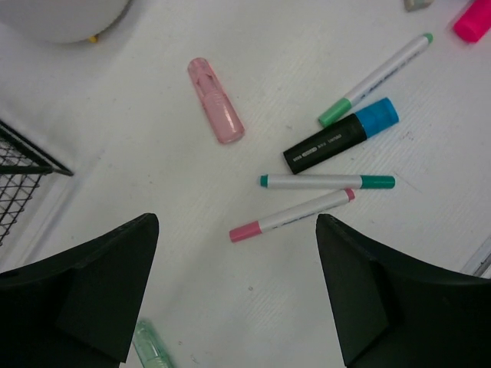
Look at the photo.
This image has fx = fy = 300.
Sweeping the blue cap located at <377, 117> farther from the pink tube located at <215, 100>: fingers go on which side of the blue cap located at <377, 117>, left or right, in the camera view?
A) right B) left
B)
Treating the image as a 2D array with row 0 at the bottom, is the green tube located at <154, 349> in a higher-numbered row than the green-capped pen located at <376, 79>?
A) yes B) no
B)
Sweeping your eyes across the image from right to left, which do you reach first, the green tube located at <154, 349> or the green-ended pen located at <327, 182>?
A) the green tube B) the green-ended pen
B)
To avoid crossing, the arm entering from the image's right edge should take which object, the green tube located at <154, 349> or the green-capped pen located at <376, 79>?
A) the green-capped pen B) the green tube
A)
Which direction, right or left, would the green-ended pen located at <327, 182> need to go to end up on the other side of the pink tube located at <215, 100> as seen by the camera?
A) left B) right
A)
